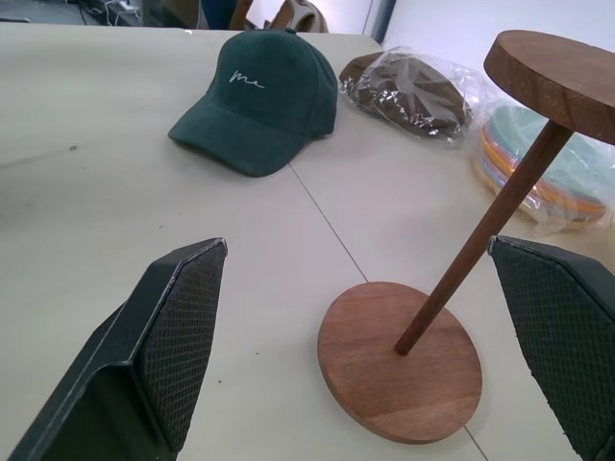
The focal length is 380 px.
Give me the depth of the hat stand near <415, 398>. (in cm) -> Roughly 30.2 centimeters.
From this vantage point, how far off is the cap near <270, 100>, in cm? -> Roughly 48.7 centimeters.
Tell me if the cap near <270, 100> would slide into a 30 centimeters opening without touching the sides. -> Yes.
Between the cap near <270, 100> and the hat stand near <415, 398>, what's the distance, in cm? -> Roughly 37.8 centimeters.
